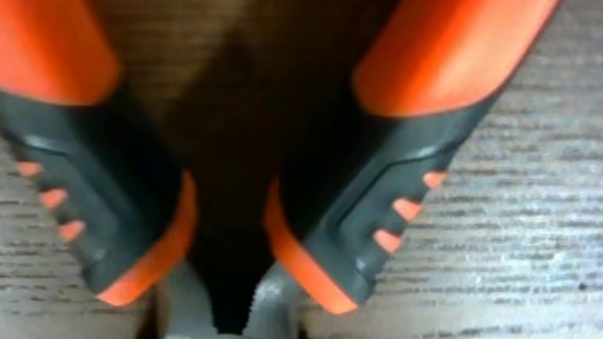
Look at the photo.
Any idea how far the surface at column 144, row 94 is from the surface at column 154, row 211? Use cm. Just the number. 1.7
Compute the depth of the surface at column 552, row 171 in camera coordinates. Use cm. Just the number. 8.4
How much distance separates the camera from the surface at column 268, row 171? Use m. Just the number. 0.077
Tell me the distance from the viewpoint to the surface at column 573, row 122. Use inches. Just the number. 3.2
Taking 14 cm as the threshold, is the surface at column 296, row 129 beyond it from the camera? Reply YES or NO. NO.
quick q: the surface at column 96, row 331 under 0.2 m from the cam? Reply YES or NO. YES.
